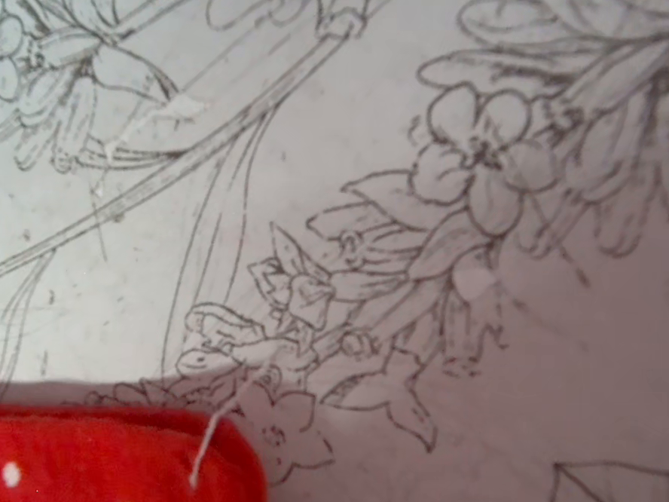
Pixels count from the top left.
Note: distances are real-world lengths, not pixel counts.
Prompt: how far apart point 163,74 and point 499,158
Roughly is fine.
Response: From point 163,74 to point 499,158 it is 61 millimetres.

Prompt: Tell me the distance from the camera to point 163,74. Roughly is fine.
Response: Point 163,74 sits 97 millimetres from the camera.

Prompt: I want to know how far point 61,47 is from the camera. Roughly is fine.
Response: From the viewpoint of this photo, point 61,47 is 100 millimetres away.

